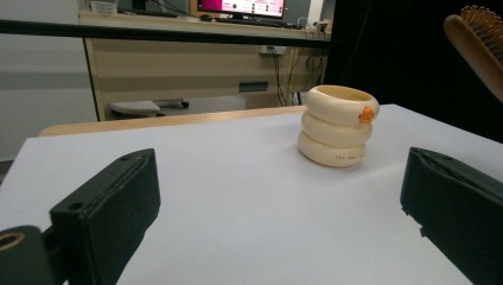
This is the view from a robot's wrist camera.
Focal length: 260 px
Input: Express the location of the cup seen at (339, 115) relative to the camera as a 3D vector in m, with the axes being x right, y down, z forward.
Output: 0.113, -0.035, 0.332
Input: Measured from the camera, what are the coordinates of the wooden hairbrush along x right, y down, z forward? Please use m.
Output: 0.252, -0.129, 0.291
